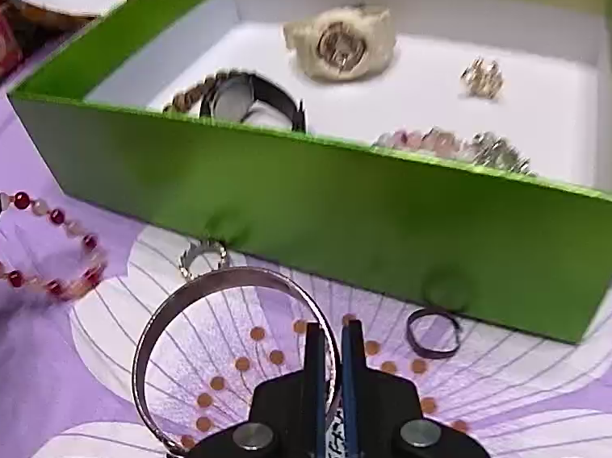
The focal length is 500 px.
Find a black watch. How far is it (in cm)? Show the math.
Position in the image: (232, 95)
Endpoints: (205, 92), (303, 106)
Apparent size = √((303 − 205)² + (106 − 92)²) = 99 px
Real size ≈ 5.3 cm
Depth = focal length × real size / apparent size = 500 × 5.3 / 99 = 26.8 cm
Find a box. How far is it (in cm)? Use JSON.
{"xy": [520, 251], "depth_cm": 14.1}
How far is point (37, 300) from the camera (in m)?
0.208
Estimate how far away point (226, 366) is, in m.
0.178
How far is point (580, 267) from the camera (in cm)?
13.5
